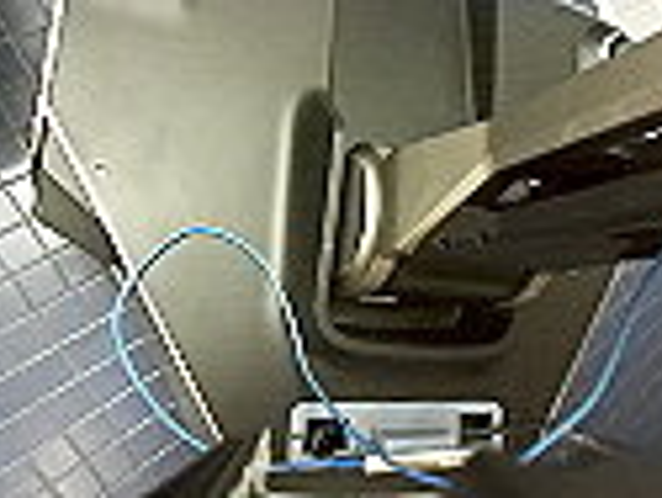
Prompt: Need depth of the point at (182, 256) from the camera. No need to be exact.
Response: 0.36 meters

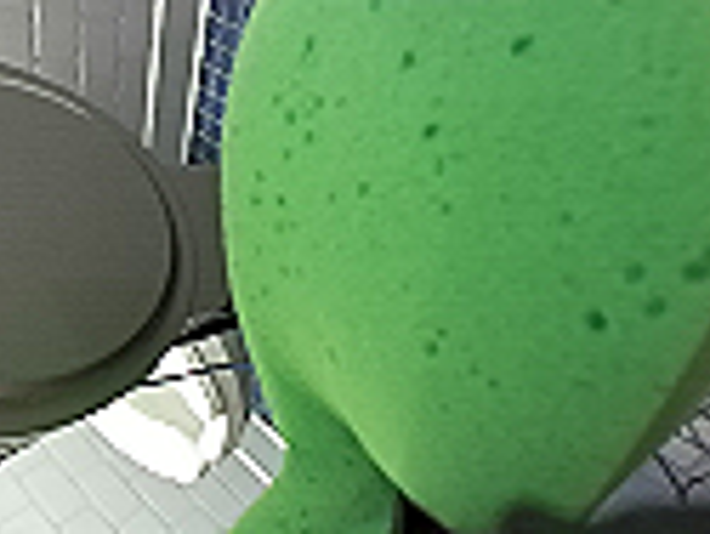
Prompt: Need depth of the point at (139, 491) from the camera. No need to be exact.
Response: 1.30 meters

